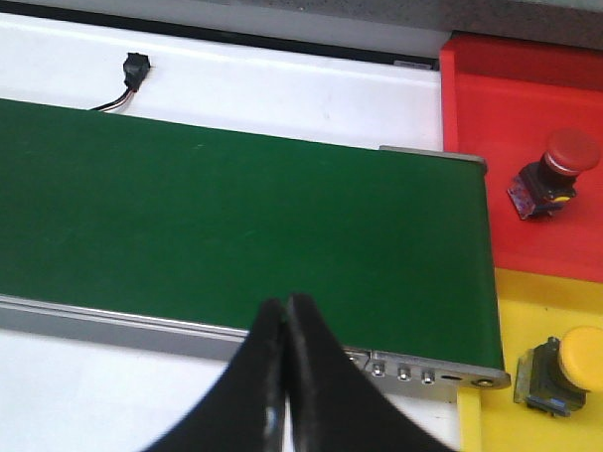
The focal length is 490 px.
How much further along its pointing direction must the tool tip go to reach the level of the yellow tray at (539, 305)? Roughly is fine.
Roughly 21 centimetres.

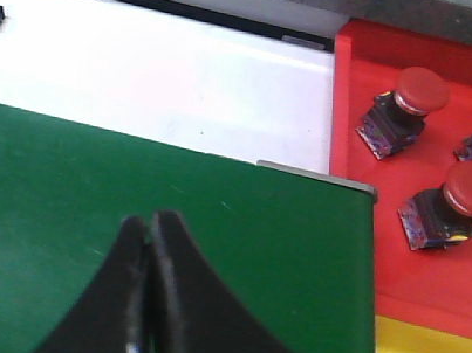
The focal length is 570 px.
How much further along its pointing direction must the tool tip go to reach the level of the red tray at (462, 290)? Roughly is fine.
Roughly 23 centimetres.

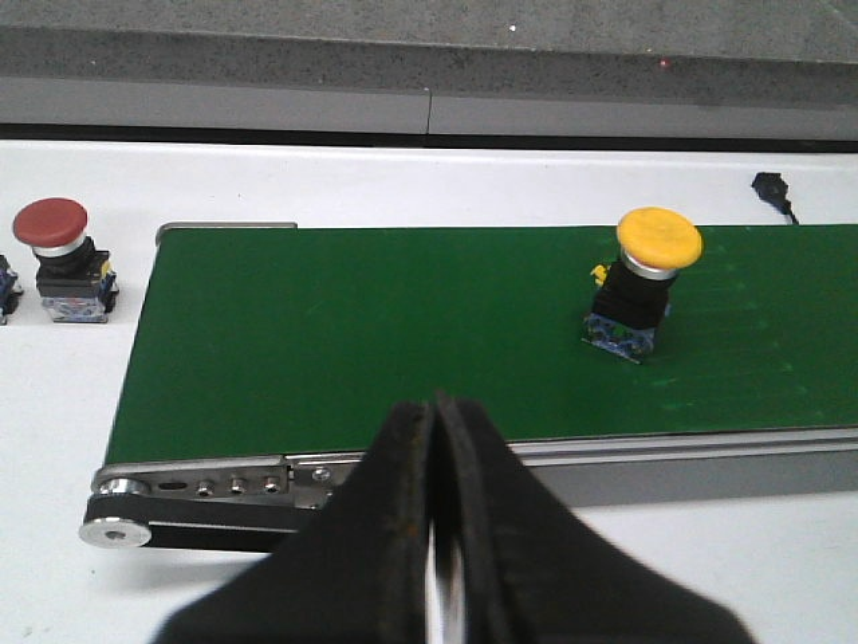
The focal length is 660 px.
How much further along its pointing direction must the tool tip go to reach the level of the red button at (48, 222)? Roughly is fine.
Roughly 27 centimetres.

